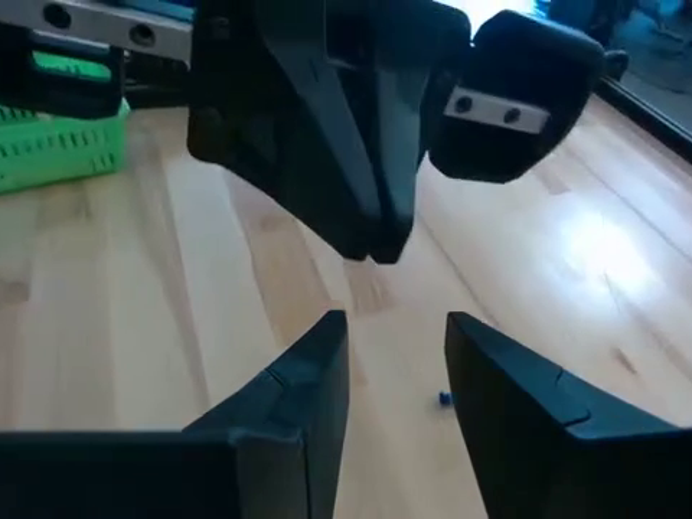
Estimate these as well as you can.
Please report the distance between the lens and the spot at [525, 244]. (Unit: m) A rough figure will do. 0.37 m
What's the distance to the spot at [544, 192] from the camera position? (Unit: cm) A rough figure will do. 43 cm
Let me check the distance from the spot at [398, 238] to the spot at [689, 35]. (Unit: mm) 3783 mm
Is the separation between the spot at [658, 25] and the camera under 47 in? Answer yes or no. no
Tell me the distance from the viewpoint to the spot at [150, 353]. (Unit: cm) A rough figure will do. 27 cm
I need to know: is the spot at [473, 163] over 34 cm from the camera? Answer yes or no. no
